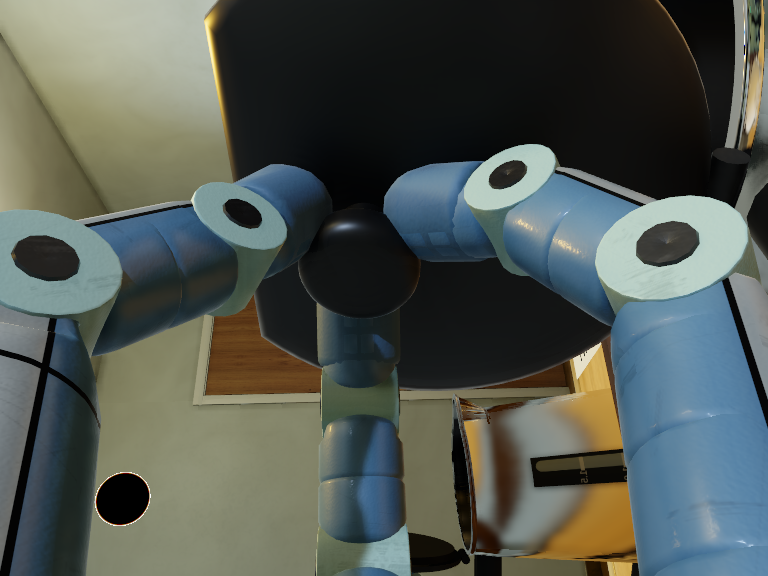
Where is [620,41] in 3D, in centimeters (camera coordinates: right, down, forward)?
(4.2, -4.4, 11.5)

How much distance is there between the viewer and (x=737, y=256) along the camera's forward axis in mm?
72

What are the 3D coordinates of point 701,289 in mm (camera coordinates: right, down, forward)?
(35, 0, 72)

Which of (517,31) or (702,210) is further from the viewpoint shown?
(517,31)

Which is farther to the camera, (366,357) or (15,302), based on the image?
(366,357)

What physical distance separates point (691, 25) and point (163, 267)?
0.761 ft

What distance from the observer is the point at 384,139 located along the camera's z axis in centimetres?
12.6

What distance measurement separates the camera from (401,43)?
0.12 m

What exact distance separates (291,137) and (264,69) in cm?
1.4

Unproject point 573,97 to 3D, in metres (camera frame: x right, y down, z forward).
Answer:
(0.035, -0.035, 0.119)

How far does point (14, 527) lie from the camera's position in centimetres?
5.4

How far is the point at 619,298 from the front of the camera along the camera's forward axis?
0.257ft

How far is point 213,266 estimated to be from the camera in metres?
0.10

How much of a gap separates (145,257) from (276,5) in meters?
0.06

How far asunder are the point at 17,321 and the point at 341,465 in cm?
7.4

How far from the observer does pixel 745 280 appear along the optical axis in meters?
0.07

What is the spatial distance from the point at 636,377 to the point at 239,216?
2.51 inches

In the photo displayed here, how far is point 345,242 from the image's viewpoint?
11.9 cm

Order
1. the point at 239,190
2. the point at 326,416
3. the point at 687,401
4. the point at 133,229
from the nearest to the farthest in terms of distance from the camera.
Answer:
the point at 687,401, the point at 133,229, the point at 239,190, the point at 326,416

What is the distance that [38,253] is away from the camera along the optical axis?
0.249 ft

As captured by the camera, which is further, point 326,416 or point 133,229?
point 326,416

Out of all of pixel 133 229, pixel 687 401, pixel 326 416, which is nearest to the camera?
pixel 687 401

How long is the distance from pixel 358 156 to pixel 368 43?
0.071ft
